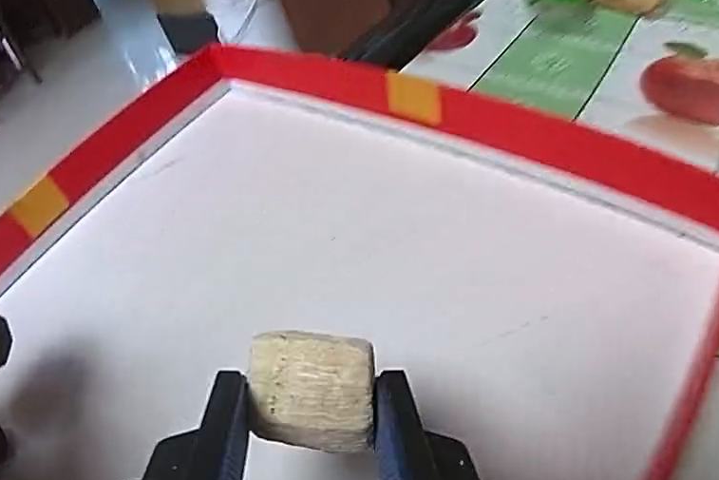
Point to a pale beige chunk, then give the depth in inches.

column 311, row 404, 4.5 inches

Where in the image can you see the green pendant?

This image doesn't seem to have a green pendant in it.

